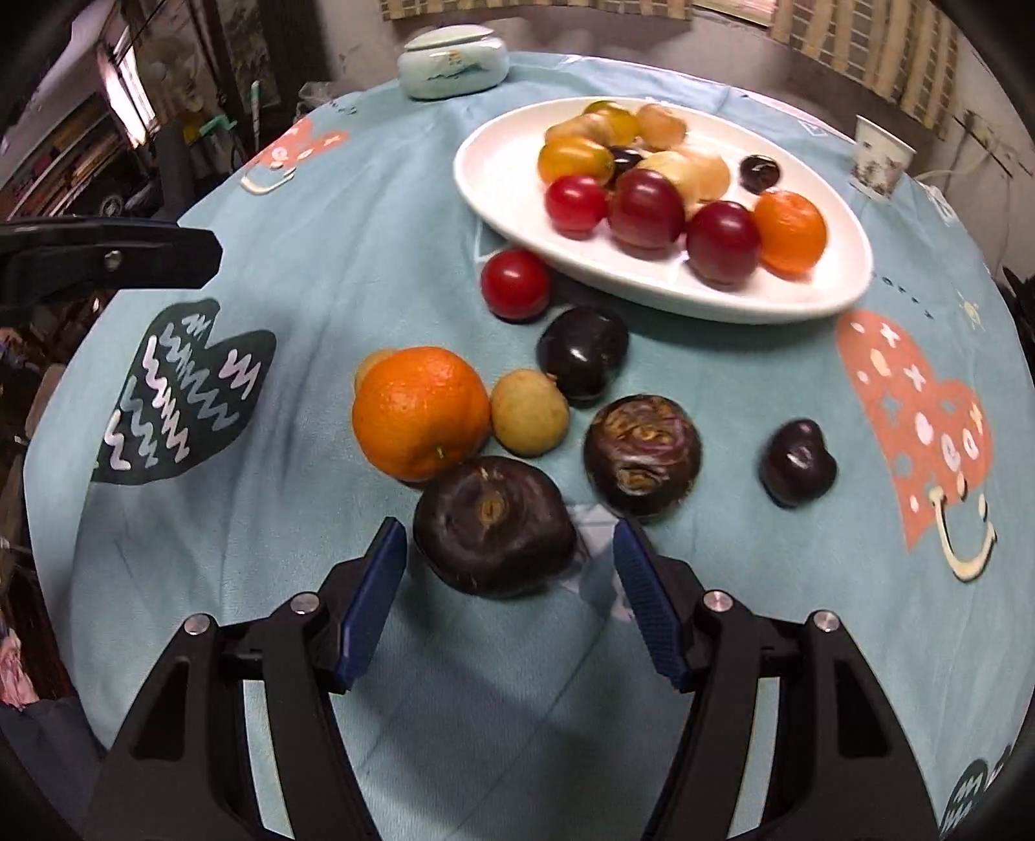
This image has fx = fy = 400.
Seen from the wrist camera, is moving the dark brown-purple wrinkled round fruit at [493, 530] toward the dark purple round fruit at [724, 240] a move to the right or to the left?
right

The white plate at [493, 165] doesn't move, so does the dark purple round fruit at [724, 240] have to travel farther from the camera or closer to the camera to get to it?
farther

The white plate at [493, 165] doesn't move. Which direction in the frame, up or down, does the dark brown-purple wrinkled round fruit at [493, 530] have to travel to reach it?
up

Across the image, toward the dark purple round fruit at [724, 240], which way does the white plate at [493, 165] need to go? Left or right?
right

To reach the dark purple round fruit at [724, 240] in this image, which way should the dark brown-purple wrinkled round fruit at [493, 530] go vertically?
up

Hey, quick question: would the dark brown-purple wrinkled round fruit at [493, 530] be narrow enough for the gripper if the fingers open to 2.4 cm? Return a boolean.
false

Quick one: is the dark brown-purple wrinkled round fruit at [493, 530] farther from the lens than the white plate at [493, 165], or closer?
closer

